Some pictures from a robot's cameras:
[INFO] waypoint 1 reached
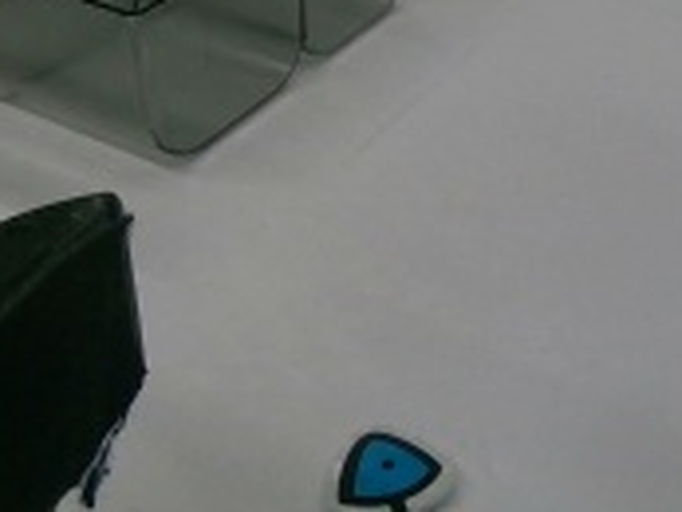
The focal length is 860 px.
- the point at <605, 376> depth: 7 in
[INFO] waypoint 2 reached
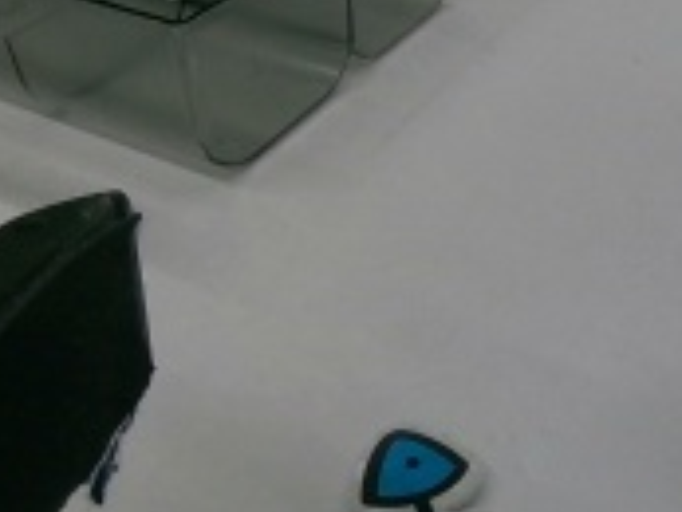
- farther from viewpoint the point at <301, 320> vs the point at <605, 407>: the point at <301, 320>
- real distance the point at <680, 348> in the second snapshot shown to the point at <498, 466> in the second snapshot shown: 2 in
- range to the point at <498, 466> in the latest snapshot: 6 in
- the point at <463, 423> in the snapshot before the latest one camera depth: 6 in
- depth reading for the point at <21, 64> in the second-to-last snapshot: 9 in
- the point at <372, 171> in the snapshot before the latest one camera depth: 9 in
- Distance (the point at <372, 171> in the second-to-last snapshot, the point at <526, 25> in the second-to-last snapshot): 4 in
